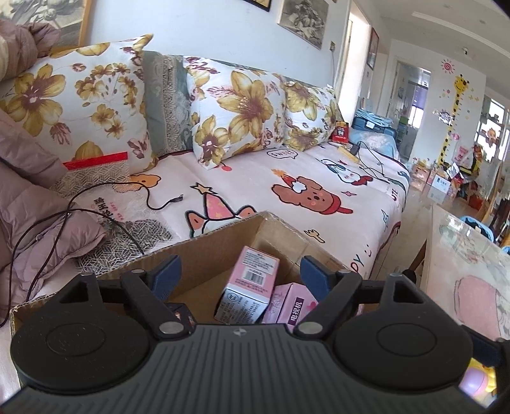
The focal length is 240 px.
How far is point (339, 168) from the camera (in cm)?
105.4
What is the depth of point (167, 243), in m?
0.406
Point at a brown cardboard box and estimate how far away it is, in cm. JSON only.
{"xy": [209, 256], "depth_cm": 24.1}
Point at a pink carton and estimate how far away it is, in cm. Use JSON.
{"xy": [245, 299], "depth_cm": 19.7}
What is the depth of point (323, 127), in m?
1.147
